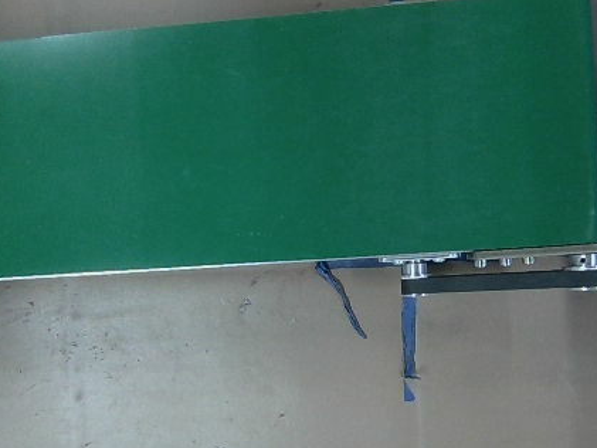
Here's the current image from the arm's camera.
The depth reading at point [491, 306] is 458 mm.
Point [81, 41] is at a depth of 418 mm.
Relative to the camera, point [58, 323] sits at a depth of 486 mm.
